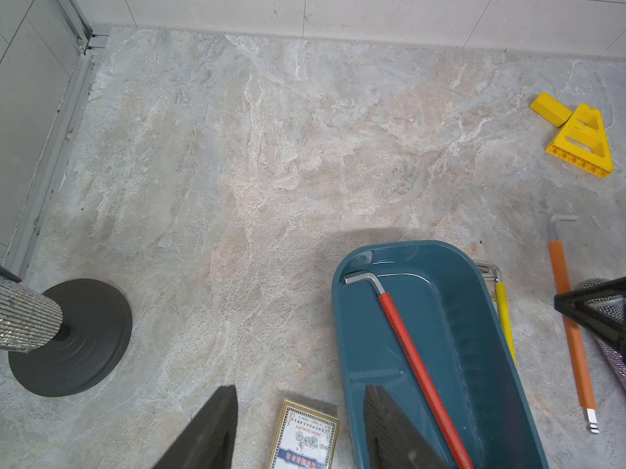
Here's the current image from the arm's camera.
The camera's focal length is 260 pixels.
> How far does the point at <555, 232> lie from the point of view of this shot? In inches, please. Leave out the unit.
15
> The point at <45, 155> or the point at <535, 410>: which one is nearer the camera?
point at <535, 410>
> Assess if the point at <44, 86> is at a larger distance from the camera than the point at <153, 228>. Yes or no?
yes
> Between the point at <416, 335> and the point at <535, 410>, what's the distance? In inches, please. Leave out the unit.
6
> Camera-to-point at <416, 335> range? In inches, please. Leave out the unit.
12
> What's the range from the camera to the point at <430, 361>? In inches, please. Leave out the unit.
12
